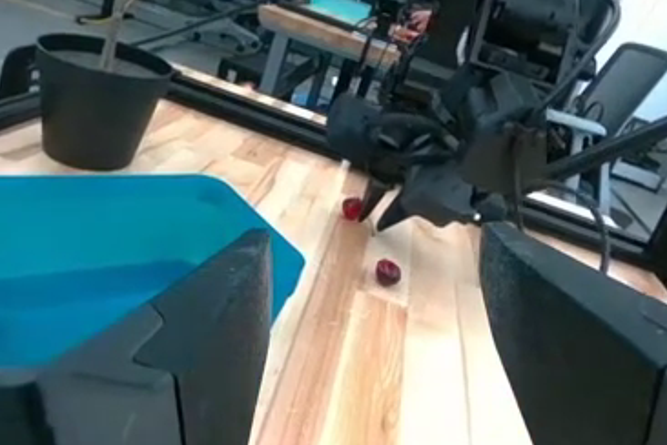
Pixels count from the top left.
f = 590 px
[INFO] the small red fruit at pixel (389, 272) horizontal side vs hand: Right.
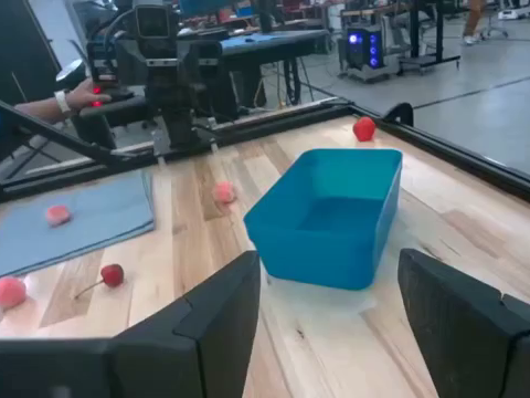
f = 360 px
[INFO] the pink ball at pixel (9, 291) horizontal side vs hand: Left.
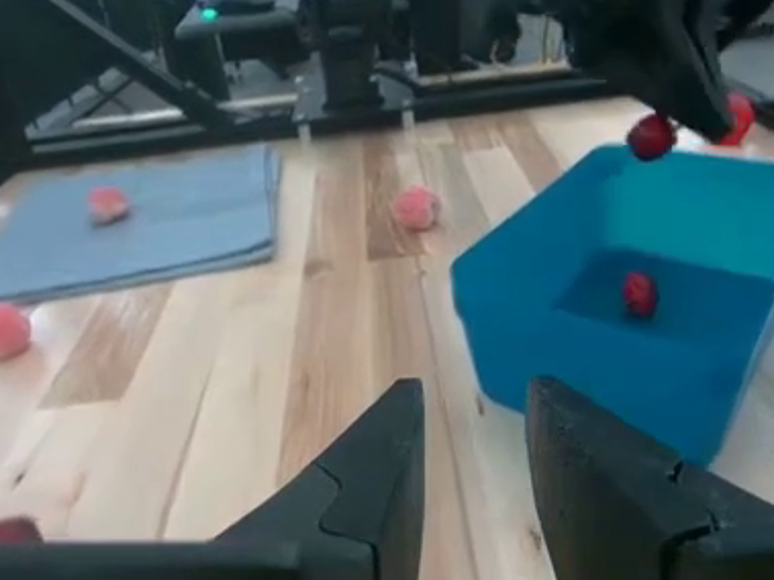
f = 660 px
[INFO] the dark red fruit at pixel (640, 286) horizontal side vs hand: Right.
